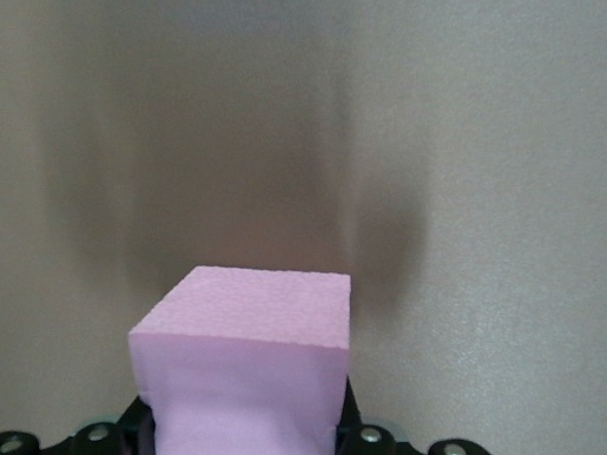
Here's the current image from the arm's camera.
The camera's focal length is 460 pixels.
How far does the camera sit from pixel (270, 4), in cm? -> 15.5 centimetres
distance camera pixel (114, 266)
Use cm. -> 18.1 centimetres
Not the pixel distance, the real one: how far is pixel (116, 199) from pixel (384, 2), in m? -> 0.120 metres
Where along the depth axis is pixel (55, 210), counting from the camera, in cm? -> 18.0 centimetres
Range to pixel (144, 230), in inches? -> 7.0 inches
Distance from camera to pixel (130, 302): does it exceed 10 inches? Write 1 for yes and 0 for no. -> 0
